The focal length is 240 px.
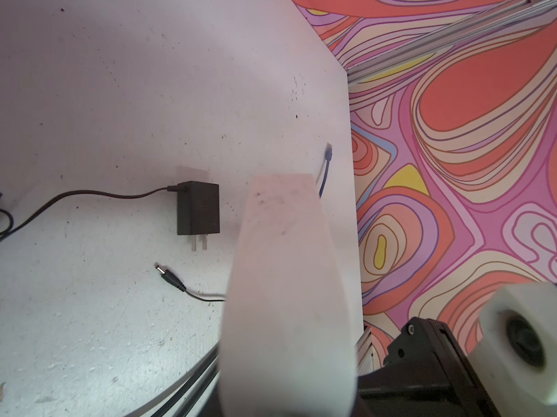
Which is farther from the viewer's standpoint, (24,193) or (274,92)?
(274,92)

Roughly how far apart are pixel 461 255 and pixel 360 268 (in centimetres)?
25.7

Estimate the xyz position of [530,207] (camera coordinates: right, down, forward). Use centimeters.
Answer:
(55.1, -0.2, 50.6)

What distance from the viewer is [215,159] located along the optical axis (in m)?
0.283

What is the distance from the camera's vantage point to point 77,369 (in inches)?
6.77

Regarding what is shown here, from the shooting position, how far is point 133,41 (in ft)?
0.706

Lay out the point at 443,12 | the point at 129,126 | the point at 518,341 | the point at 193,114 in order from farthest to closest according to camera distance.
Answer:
the point at 443,12
the point at 193,114
the point at 129,126
the point at 518,341

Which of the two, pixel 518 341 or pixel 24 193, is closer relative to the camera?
pixel 518 341

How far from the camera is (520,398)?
11.0 centimetres

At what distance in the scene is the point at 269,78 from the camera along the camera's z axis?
381 millimetres

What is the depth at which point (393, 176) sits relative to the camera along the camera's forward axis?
2.222 ft

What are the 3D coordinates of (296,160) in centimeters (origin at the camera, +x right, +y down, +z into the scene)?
(3.4, -8.3, 43.1)

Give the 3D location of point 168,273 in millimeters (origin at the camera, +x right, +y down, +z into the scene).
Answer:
(-104, 57, 226)

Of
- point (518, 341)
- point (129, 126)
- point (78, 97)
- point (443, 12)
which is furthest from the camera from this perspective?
point (443, 12)

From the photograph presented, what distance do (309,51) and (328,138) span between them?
0.178 metres

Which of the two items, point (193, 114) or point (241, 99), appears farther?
point (241, 99)

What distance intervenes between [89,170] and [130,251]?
0.068m

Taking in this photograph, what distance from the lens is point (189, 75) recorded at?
260 millimetres

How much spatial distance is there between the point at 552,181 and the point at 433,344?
1.979 feet

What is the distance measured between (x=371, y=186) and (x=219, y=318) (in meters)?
0.594

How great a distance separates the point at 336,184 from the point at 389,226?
0.778 feet

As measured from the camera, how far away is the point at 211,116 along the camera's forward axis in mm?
281

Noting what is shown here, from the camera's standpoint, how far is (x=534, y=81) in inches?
19.94
